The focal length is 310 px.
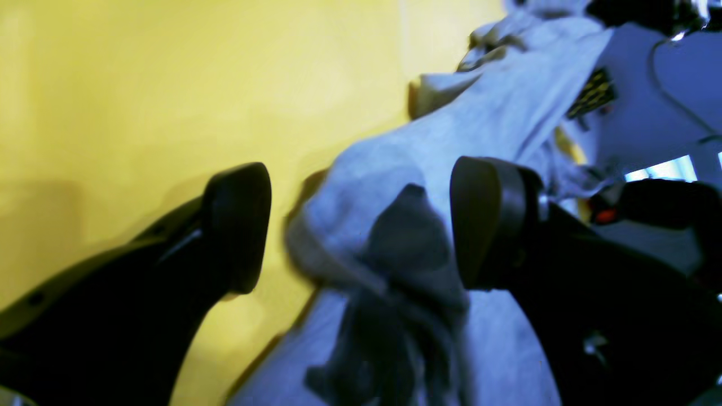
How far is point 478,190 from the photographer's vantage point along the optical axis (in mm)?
84

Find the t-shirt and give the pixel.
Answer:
(395, 236)

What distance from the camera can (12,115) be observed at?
7.7 centimetres

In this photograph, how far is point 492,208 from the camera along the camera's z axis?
7.6 cm

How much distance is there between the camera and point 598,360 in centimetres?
5.7

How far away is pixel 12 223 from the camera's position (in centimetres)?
7.3

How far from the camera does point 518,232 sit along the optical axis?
73 millimetres
